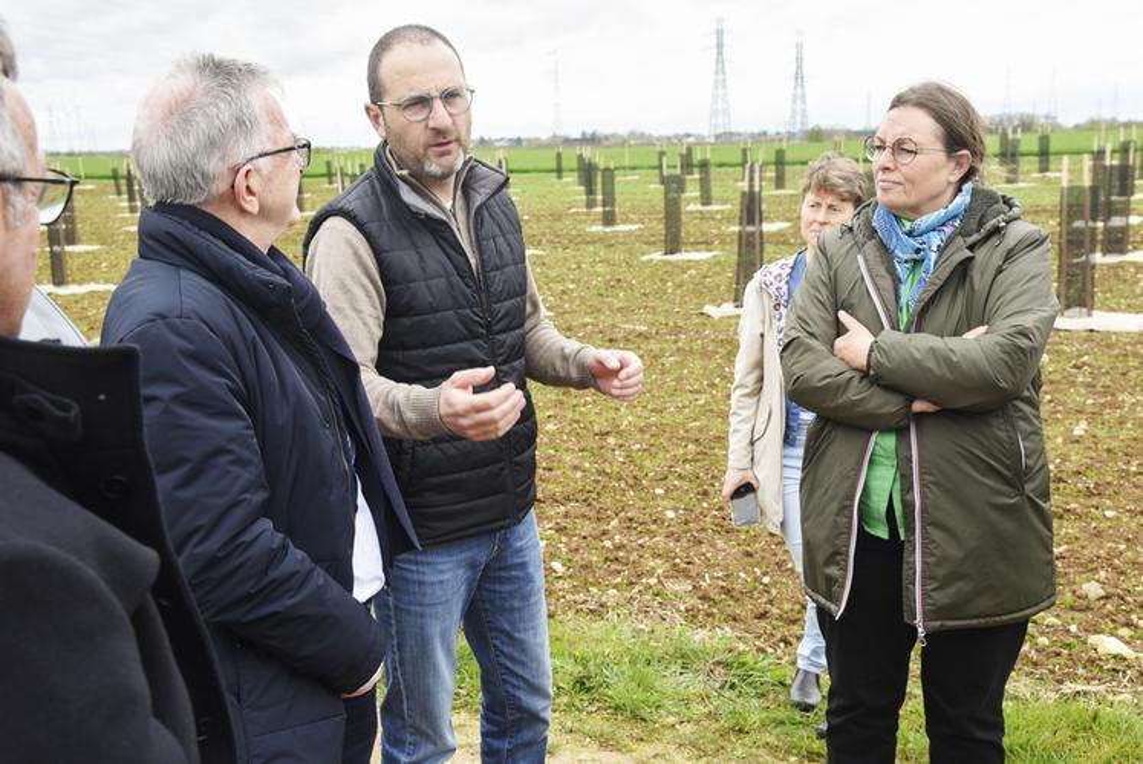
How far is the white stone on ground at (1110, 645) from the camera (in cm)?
414.8
